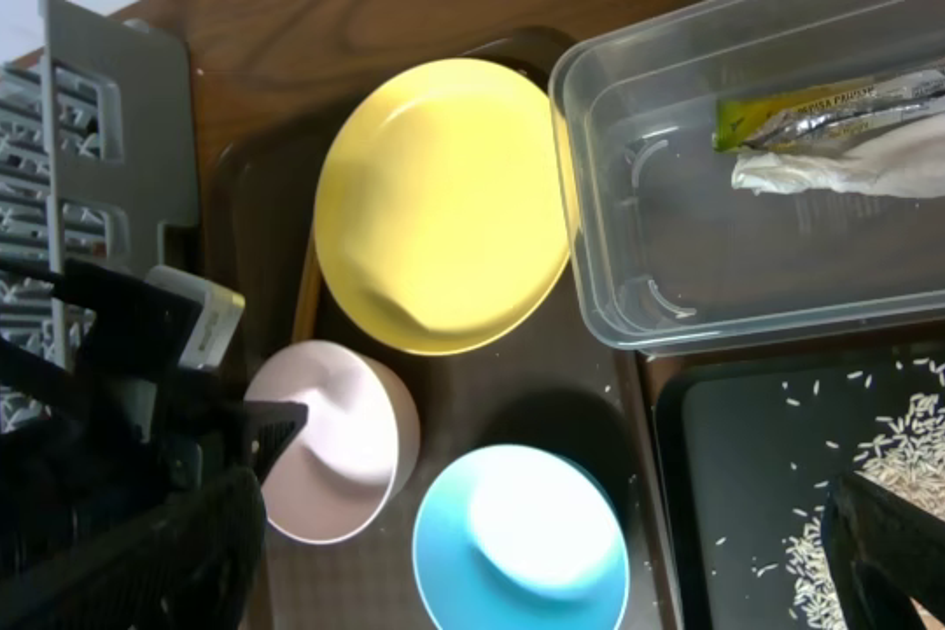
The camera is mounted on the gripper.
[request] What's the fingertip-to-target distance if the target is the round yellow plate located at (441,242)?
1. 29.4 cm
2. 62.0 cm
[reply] 1.
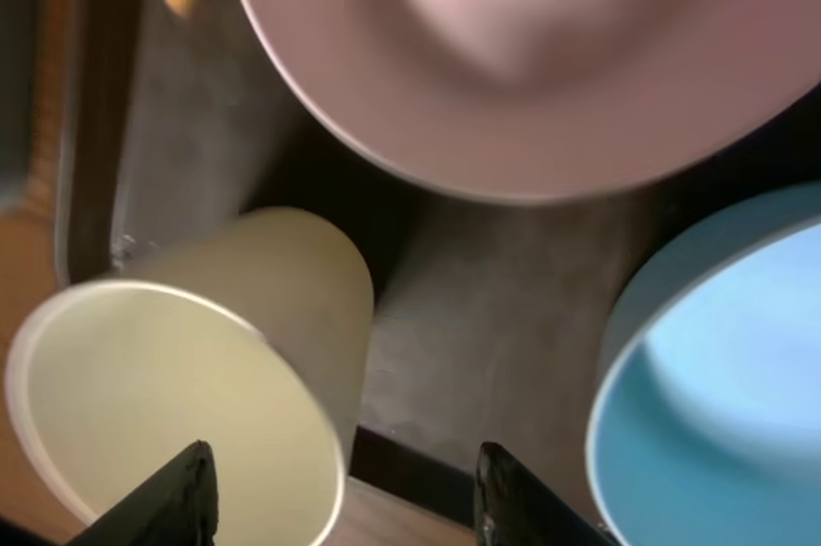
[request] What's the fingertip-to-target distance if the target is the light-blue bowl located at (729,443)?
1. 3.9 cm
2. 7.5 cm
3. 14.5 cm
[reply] 3.
